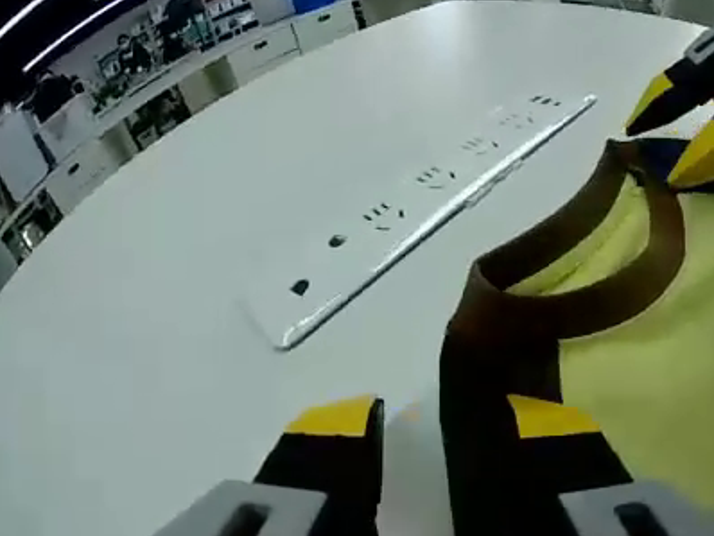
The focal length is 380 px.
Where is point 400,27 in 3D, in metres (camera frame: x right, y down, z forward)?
(0.066, -0.467, 0.631)

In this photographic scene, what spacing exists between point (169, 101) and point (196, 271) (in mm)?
4619

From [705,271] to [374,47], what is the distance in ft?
1.93

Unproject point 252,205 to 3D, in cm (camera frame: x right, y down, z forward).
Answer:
(-8.6, -4.9, 29.6)

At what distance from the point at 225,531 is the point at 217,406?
0.13m

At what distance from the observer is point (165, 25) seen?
4.12 meters

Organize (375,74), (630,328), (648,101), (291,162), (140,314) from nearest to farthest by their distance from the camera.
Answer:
1. (630,328)
2. (648,101)
3. (140,314)
4. (291,162)
5. (375,74)

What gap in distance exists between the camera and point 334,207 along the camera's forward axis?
25.2cm

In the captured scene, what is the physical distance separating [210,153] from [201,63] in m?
1.85

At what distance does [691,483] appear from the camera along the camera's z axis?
72 mm

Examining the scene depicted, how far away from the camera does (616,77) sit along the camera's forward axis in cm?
26.8

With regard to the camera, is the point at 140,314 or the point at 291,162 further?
the point at 291,162

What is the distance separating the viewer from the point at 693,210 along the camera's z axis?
0.456 ft

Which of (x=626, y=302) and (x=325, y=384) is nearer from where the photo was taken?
(x=626, y=302)

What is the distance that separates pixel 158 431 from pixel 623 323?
0.23 metres

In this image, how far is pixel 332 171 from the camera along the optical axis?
0.942 feet

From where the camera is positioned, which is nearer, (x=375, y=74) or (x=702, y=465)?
(x=702, y=465)

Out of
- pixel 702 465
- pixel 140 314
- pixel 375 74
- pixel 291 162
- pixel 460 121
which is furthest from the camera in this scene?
pixel 375 74

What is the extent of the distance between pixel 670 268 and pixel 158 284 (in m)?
0.33

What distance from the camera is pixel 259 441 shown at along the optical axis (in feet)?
0.51

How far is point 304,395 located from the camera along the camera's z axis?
0.16 m

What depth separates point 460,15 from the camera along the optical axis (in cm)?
60.4

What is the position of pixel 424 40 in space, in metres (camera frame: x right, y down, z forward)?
(0.090, -0.352, 0.505)
